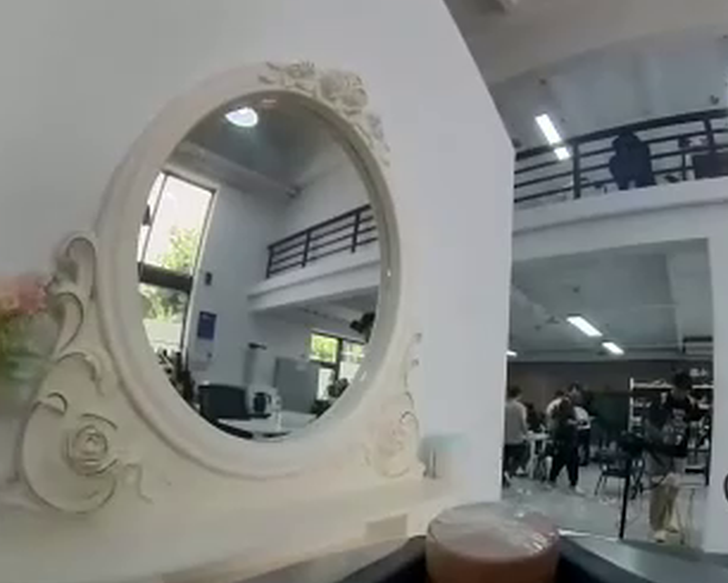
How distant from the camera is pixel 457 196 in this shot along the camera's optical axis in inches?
38.39

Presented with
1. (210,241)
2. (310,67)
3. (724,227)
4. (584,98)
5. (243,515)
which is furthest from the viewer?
(584,98)

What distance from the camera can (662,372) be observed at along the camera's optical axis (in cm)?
340.0

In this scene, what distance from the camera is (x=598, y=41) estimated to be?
10.326 ft

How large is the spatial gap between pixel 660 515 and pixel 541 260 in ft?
8.795

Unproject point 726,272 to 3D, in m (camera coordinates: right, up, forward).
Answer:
(2.460, 0.268, 1.697)

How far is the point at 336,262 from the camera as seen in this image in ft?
2.307

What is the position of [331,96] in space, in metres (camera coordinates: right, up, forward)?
(-0.072, 0.354, 0.661)

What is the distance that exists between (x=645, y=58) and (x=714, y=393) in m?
4.004

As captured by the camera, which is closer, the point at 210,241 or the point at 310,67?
the point at 210,241

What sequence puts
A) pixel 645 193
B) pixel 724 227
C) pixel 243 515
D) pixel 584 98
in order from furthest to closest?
pixel 584 98 > pixel 645 193 > pixel 724 227 > pixel 243 515

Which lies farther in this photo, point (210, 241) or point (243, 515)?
point (210, 241)

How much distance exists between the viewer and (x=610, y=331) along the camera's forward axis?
13.422 feet

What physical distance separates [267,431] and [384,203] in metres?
0.482

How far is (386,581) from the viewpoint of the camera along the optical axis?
0.067 metres

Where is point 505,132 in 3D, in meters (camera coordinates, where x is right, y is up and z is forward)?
(0.510, 0.646, 1.312)

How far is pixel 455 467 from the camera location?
2.308 feet

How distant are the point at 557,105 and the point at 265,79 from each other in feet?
16.340

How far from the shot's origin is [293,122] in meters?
0.659

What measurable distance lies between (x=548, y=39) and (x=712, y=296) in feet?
11.722

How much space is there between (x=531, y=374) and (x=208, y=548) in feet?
17.245

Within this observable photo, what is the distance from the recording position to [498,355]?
1074mm

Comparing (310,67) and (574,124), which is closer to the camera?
(310,67)
